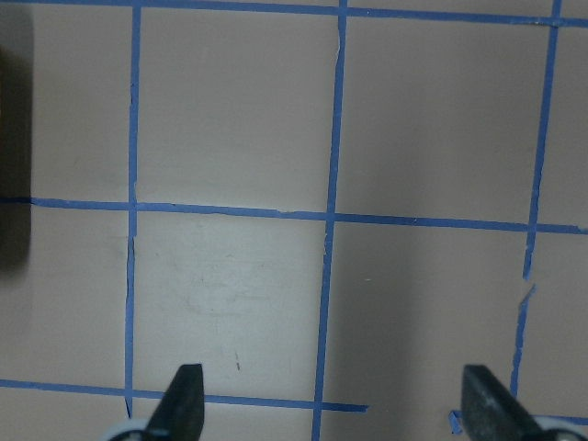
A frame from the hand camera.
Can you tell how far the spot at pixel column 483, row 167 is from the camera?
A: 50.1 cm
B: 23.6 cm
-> A
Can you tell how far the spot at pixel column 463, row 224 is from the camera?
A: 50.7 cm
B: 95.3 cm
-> A
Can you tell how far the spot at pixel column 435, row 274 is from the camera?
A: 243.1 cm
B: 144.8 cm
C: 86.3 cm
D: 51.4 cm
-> D
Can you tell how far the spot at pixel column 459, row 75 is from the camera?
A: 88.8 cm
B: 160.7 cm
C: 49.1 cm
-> C
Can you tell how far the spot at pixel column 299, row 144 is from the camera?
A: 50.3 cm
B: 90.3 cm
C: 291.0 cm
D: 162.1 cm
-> A
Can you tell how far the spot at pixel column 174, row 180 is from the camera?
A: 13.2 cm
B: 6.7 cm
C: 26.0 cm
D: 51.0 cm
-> D
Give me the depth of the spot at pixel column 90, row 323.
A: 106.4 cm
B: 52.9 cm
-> B
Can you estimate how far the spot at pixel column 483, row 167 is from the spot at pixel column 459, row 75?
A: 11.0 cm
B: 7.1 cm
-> A
